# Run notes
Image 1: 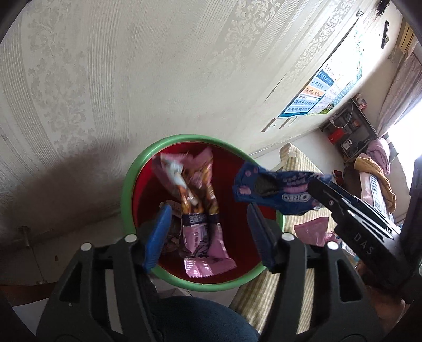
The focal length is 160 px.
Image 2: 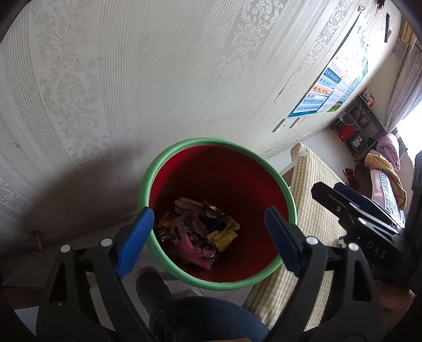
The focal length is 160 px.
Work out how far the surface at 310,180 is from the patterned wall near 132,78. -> The distance from the surface at 310,180 to the patterned wall near 132,78 is 427 mm.
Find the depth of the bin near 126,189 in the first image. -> From where the picture was taken, the bin near 126,189 in the first image is about 172 mm away.
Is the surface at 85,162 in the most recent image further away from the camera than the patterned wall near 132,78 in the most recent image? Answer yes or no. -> Yes.
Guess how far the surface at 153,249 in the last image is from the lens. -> The photo places the surface at 153,249 in the last image at a depth of 159 mm.
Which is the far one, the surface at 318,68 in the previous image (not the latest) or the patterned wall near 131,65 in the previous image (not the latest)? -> Seen from the camera, of the surface at 318,68 in the previous image (not the latest) and the patterned wall near 131,65 in the previous image (not the latest) the further one is the surface at 318,68 in the previous image (not the latest).
